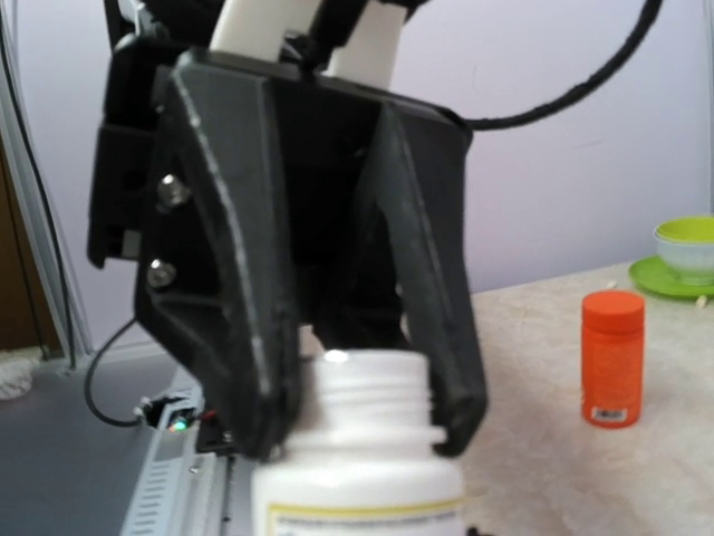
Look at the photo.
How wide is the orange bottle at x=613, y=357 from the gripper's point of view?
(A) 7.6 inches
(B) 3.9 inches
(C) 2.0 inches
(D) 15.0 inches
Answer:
C
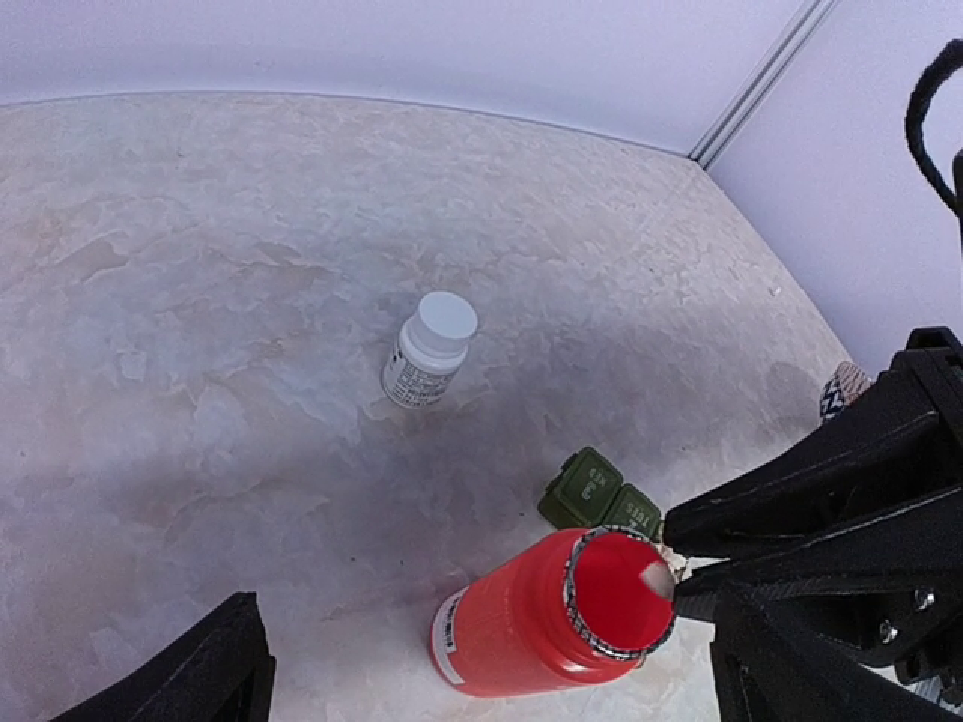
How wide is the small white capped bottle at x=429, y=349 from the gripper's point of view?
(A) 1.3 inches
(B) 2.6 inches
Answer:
A
